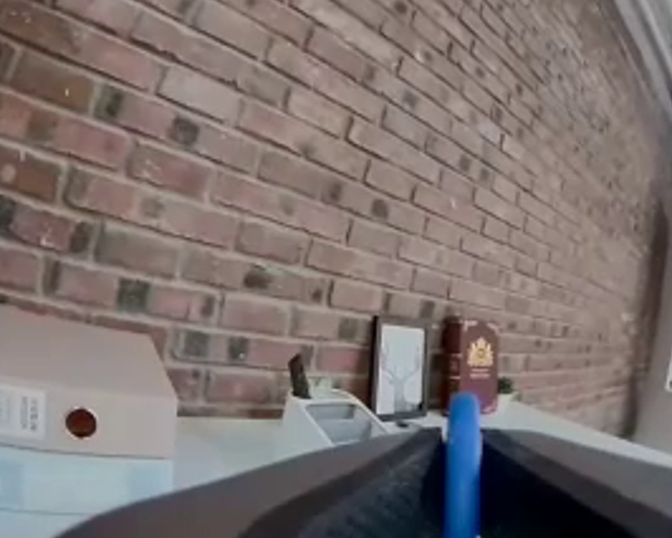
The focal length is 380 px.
### How far does the camera sit from pixel (x=622, y=415)?
(A) 174.0cm (B) 51.6cm (C) 319.7cm (D) 94.7cm
(A)

### Distance to pixel (x=319, y=180) exceeds distance to pixel (x=205, y=180) by how much?
(A) 15.5cm (B) 5.3cm (C) 26.4cm (D) 9.1cm
(D)

### From this vantage point, how far off is pixel (x=445, y=337)?
(A) 127.5cm (B) 190.8cm (C) 285.3cm (D) 85.3cm
(D)

